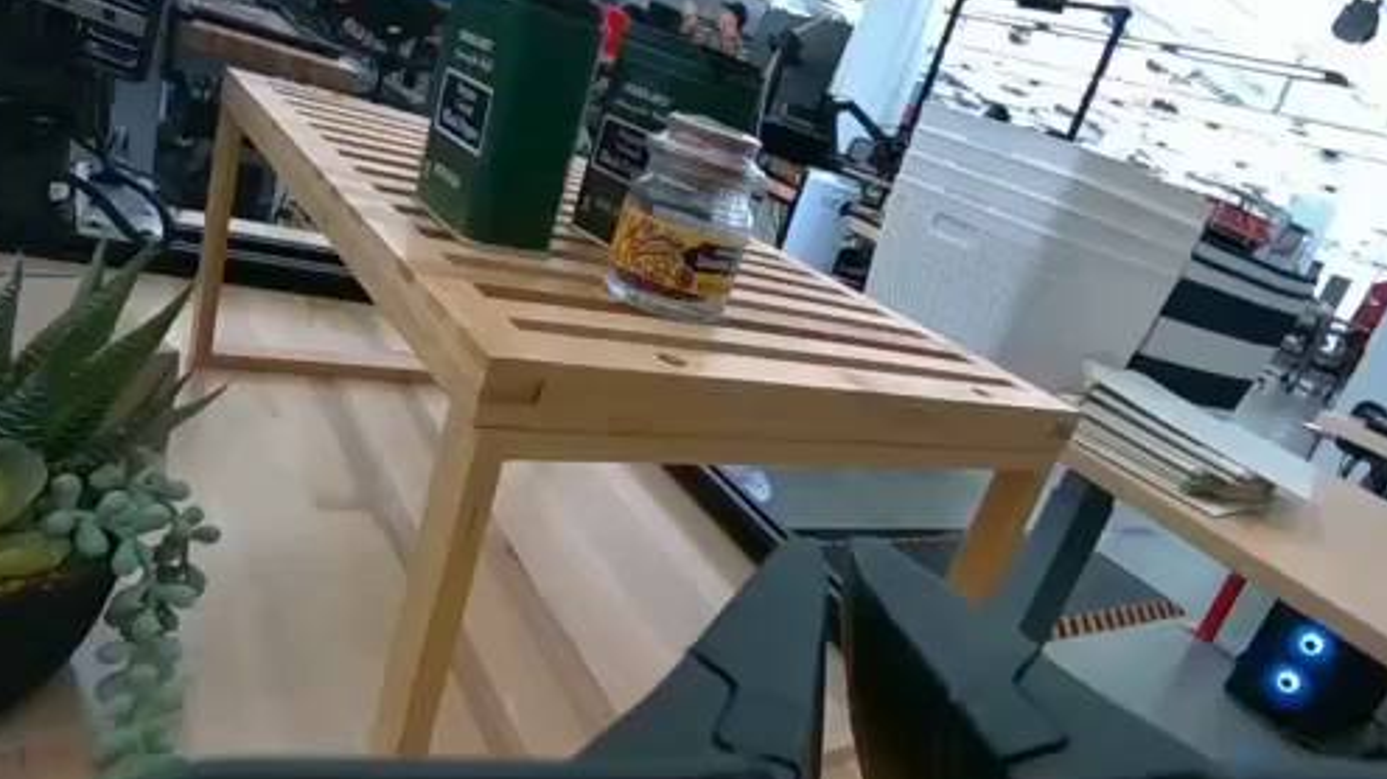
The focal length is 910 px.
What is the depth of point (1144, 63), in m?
3.981
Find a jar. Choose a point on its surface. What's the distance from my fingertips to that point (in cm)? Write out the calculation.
Where the fingertips would meet: at (826, 584), depth: about 10.9 cm
Jar: at (682, 233), depth: about 28.6 cm
Ahead = object depth - fingertip depth = 28.6 - 10.9 = 17.7 cm
Right of the fingertips: about -2.8 cm
Down from the fingertips: about -8.0 cm
Straight-line distance = sqrt(ahead^2 + right^2 + down^2) = sqrt(17.7^2 + (-2.8)^2 + (-8.0)^2) = 19.6 cm
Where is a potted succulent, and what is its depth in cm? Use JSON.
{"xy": [23, 522], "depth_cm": 25.3}
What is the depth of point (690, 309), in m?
0.295
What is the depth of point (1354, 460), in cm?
255.5
